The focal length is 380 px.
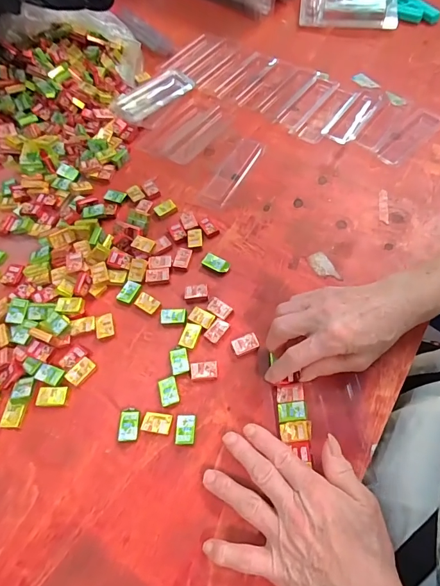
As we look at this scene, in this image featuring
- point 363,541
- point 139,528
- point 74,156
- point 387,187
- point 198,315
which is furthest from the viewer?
point 74,156

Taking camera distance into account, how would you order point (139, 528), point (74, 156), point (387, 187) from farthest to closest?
point (74, 156)
point (387, 187)
point (139, 528)

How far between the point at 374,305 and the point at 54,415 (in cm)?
31.4

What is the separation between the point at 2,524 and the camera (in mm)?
345

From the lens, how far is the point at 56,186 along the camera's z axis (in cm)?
52.4

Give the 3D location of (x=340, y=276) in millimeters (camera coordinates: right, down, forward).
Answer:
(139, -20, 420)

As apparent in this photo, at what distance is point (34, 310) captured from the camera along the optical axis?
417mm

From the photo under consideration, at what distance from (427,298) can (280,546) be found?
238 mm

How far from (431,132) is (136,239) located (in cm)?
43.6

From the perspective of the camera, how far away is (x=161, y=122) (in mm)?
570

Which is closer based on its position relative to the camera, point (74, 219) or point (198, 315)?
point (198, 315)

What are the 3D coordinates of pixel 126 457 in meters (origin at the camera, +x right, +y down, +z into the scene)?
(-0.080, 0.146, 0.355)

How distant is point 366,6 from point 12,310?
723 millimetres

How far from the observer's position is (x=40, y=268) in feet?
1.497

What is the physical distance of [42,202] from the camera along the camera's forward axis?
0.498 metres

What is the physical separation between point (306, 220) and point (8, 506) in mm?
408

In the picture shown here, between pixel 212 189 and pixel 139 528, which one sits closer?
pixel 139 528

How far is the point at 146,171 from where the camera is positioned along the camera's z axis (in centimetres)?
52.3

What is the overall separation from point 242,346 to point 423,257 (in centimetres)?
23.4

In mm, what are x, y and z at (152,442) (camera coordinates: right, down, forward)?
(-57, 134, 357)

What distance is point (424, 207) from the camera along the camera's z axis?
0.451 meters

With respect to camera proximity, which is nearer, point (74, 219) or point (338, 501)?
point (338, 501)

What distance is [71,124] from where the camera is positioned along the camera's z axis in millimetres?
557
